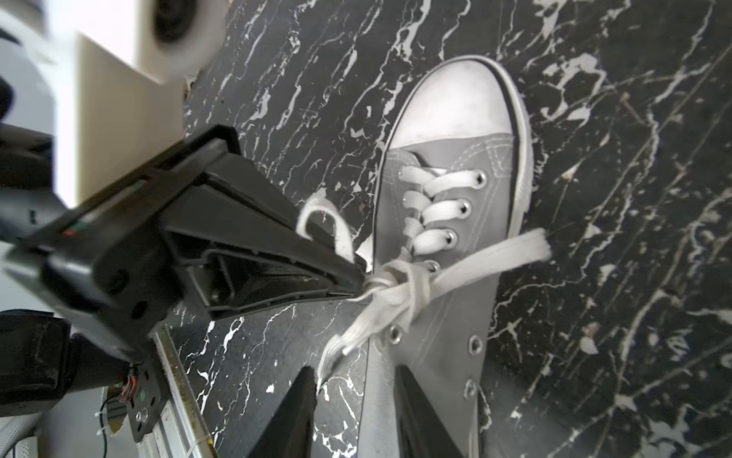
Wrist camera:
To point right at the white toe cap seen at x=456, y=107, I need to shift 50 mm right and 82 mm up.
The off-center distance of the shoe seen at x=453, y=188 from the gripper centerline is 44 mm right.
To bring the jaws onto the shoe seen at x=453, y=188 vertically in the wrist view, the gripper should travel 48 mm up.
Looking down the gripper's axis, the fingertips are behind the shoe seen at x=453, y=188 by 64 mm.
